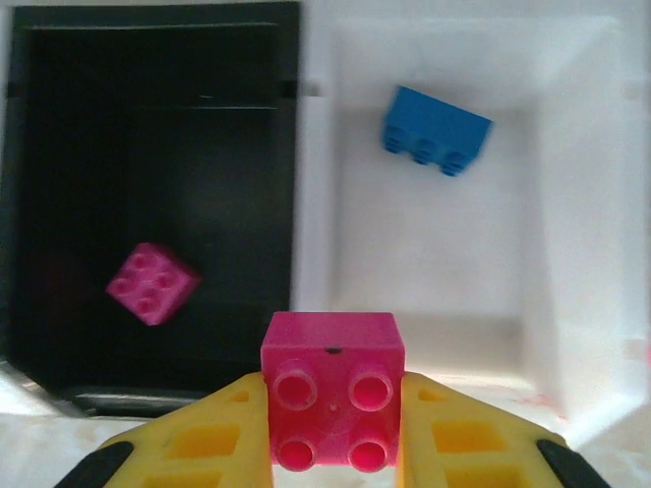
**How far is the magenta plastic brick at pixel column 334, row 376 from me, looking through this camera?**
0.085 m

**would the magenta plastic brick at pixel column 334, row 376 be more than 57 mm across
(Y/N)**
N

